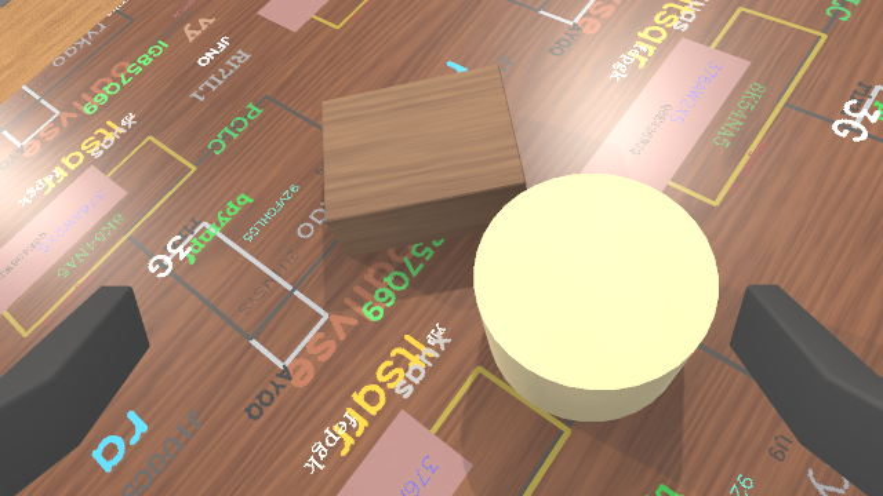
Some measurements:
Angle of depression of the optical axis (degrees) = 61
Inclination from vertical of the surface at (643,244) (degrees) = 90
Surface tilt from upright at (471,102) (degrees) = 90
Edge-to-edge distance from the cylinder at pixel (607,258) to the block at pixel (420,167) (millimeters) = 10
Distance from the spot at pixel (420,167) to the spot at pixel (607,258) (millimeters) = 69
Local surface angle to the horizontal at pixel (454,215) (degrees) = 90
